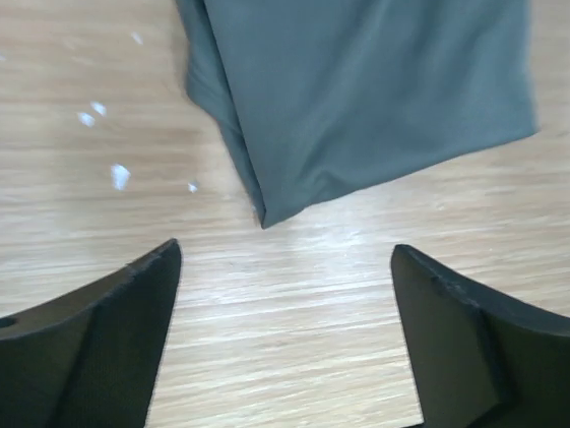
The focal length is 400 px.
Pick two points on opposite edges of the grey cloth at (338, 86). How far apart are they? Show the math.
Real size ≈ 24.2 cm
Opposite edges: (189, 94), (528, 76)
Size in the image = sqrt((528 - 189)^2 + (94 - 76)^2) = 339 px
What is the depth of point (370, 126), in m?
0.268
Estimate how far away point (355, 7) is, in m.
0.255
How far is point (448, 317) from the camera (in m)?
0.098
